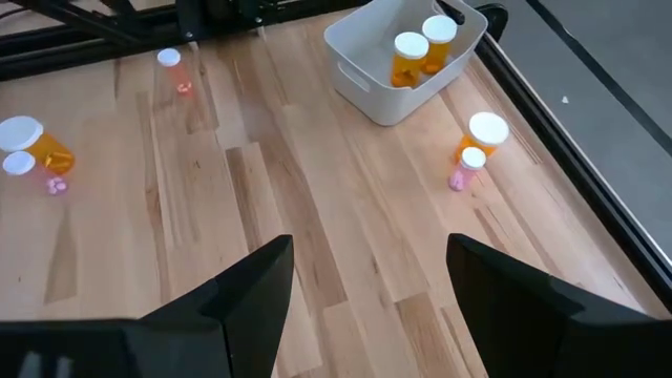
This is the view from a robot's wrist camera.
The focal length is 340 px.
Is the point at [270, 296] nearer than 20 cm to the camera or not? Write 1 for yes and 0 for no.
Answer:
1
